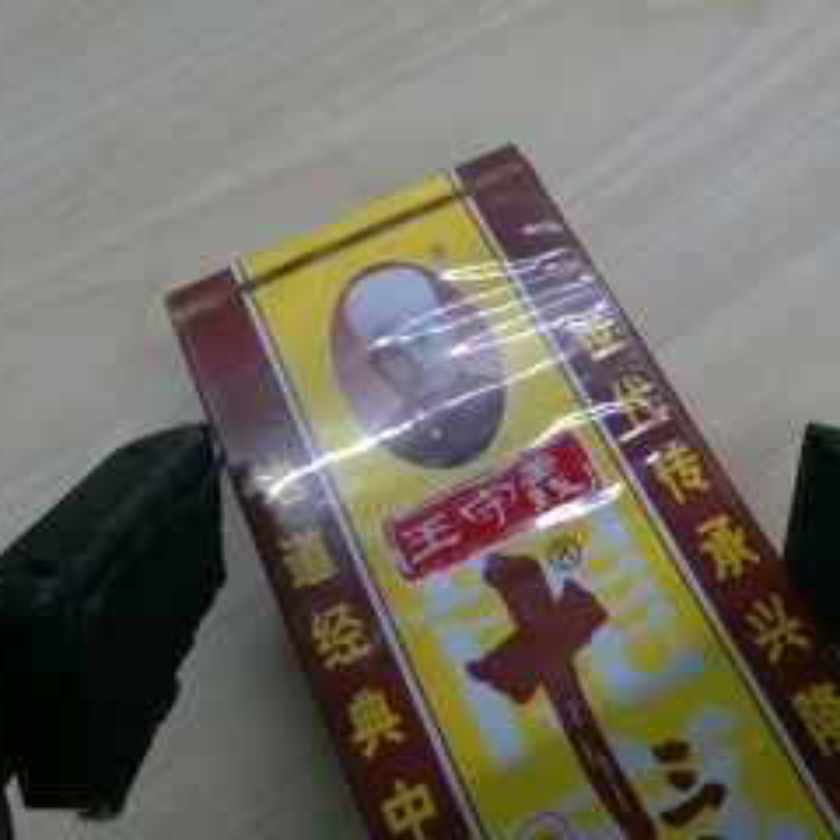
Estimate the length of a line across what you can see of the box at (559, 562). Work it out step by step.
Physical size ≈ 5.9 cm
Edge pixels: (308, 675), (730, 486)
Size in pixels = √((730 − 308)² + (675 − 486)²) = 462 px
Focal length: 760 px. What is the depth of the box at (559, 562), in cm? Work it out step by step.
Distance from the camera = focal length × physical size / size in pixels = 760 × 5.9 / 462 = 9.7 cm
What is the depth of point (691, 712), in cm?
9.0
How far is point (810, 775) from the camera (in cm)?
8.7
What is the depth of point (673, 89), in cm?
15.0
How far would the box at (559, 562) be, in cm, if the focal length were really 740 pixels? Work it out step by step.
Distance from the camera = focal length × physical size / size in pixels = 740 × 5.9 / 462 = 9.5 cm
